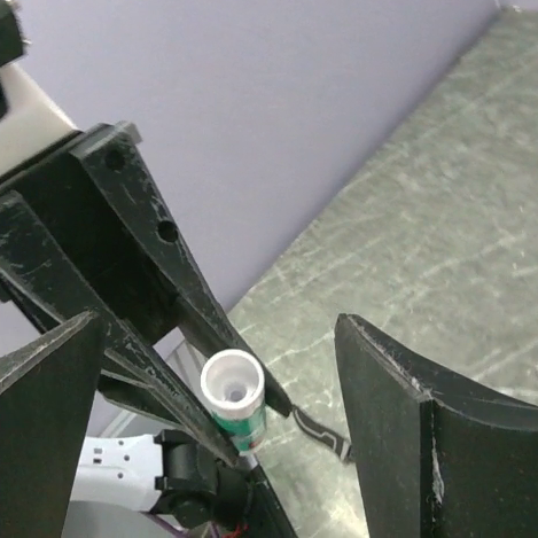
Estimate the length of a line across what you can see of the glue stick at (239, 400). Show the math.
True size: about 2.0 cm
Endpoints: (207, 402), (264, 400)
Apparent size = sqrt((264 - 207)^2 + (402 - 400)^2) = 57 px
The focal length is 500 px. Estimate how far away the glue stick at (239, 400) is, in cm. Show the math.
Distance from the camera = focal length * true size / apparent size = 500 * 2.0 / 57 = 17.5 cm
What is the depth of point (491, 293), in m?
0.536
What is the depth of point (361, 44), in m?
0.709
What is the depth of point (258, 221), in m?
0.780
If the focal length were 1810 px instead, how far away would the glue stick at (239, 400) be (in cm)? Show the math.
Distance from the camera = focal length * true size / apparent size = 1810 * 2.0 / 57 = 63.5 cm
